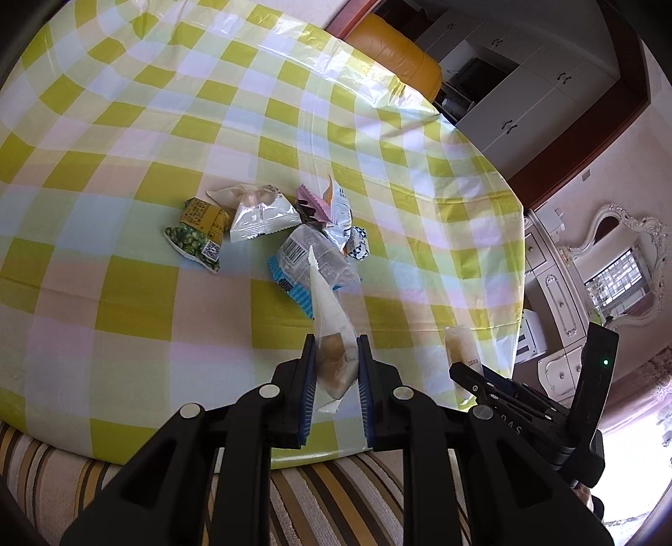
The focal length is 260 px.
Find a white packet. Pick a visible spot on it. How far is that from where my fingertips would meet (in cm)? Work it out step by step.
Where the fingertips would meet: pixel (336, 347), depth ≈ 13.1 cm
White packet: pixel (337, 355), depth ≈ 10.8 cm
Forward = object depth - fingertip depth = 10.8 - 13.1 = -2.3 cm
Right of the fingertips ≈ 0.0 cm
Down from the fingertips ≈ -0.2 cm
Total distance = sqrt(forward^2 + right^2 + down^2) = sqrt((-2.3)^2 + 0.0^2 + (-0.2)^2) = 2.3 cm
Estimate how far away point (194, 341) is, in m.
0.149
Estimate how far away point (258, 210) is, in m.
0.192
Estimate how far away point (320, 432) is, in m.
0.165
